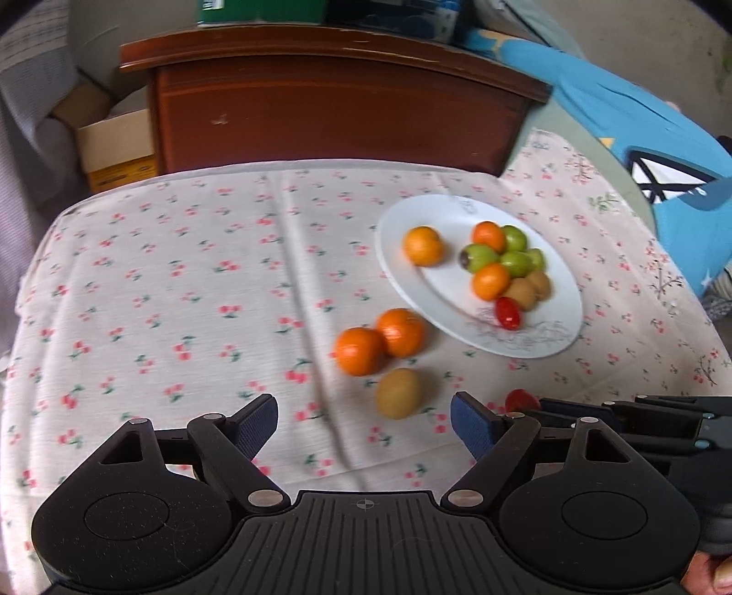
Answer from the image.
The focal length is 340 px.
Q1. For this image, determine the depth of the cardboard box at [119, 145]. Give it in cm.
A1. 32.5 centimeters.

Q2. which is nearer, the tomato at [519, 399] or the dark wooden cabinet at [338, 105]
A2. The tomato.

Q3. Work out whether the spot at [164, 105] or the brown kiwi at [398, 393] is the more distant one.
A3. The spot at [164, 105].

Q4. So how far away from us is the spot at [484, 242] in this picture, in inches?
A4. 11.4 inches.

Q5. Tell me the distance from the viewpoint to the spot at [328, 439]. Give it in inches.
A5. 7.1 inches.

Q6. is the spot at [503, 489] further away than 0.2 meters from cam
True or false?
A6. False.

